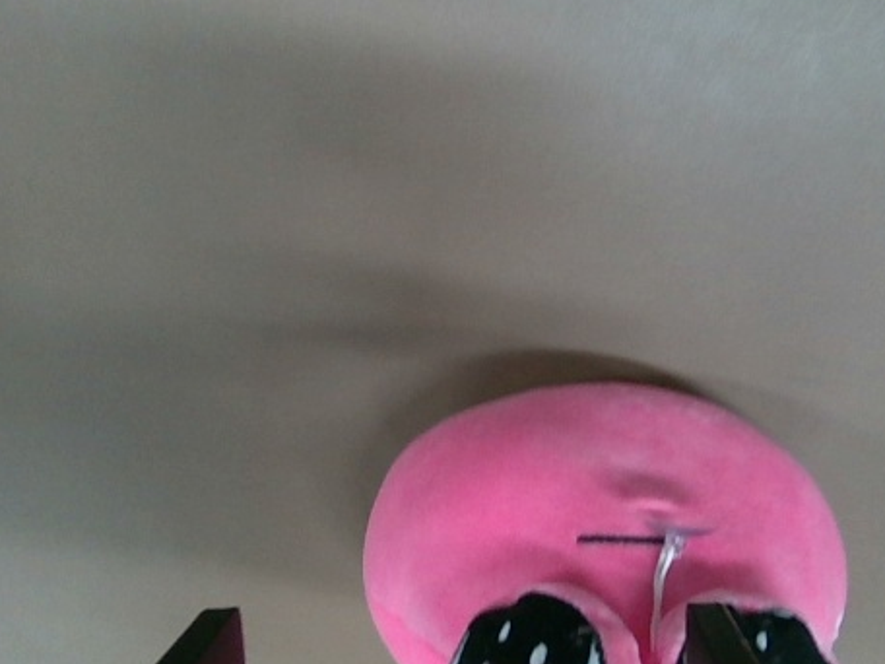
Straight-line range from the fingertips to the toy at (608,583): 7cm.
